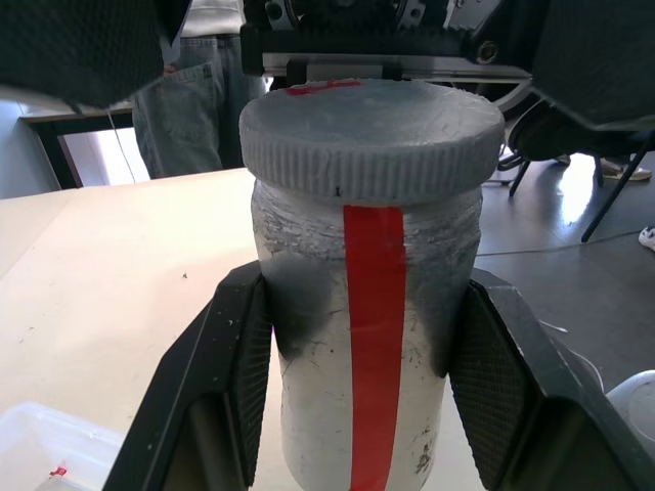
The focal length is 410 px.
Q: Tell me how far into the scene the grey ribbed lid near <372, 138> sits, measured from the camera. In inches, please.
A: 2.3 in, roughly.
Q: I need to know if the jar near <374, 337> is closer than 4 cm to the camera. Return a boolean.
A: False
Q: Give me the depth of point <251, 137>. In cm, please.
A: I'd estimate 6.5 cm.
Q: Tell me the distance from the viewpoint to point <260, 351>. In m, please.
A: 0.077 m.
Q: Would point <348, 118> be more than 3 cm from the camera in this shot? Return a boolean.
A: True
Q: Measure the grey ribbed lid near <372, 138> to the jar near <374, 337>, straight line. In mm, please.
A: About 34 mm apart.
